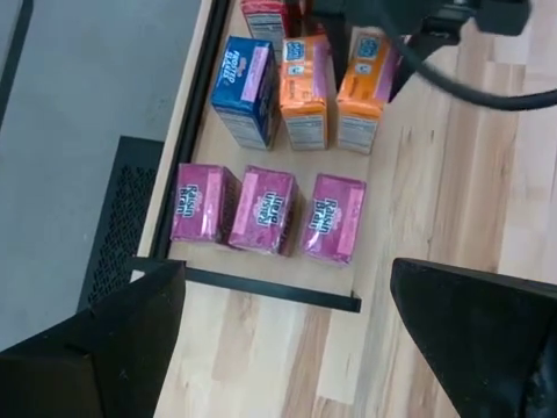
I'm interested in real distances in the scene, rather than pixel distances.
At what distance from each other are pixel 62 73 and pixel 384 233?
64.32 inches

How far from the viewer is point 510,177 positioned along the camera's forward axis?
0.468m

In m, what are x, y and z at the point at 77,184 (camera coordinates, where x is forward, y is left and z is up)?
(1.450, 0.810, 0.100)

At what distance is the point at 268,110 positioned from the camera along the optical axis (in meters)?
0.406

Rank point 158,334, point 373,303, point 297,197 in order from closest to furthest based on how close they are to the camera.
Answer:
point 158,334 < point 297,197 < point 373,303

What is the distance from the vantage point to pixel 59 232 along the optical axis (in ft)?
4.659

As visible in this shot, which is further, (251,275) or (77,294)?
(77,294)

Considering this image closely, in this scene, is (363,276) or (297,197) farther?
(363,276)

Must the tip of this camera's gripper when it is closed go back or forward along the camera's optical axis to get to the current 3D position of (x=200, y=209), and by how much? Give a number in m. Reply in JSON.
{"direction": "forward", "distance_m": 0.232}

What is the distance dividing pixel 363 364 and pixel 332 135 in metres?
0.280

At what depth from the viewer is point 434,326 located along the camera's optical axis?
0.284 ft

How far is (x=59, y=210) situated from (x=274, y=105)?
1345 millimetres

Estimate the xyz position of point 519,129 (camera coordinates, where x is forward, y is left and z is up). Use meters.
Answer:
(0.476, -0.292, 0.097)

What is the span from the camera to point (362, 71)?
0.339m

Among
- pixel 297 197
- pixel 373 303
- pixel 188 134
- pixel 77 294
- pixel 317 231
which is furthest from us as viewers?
pixel 77 294

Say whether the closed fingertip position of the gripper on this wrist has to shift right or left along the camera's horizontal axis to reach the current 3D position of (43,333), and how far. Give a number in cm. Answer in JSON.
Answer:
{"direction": "left", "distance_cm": 4.4}

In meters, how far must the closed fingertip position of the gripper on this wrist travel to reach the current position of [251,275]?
0.372

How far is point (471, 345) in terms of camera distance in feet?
0.245

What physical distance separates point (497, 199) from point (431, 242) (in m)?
0.093

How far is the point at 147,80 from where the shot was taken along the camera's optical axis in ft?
4.900

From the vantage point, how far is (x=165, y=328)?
0.289ft

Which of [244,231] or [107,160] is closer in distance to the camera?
[244,231]

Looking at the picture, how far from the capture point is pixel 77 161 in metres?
1.468

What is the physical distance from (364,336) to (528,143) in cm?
30.5

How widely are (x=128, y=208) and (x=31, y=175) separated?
37.78 inches

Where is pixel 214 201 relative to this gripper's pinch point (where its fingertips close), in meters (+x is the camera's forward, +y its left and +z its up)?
(0.232, 0.062, 0.027)

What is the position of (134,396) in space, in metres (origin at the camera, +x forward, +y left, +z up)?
(0.072, 0.029, -0.037)
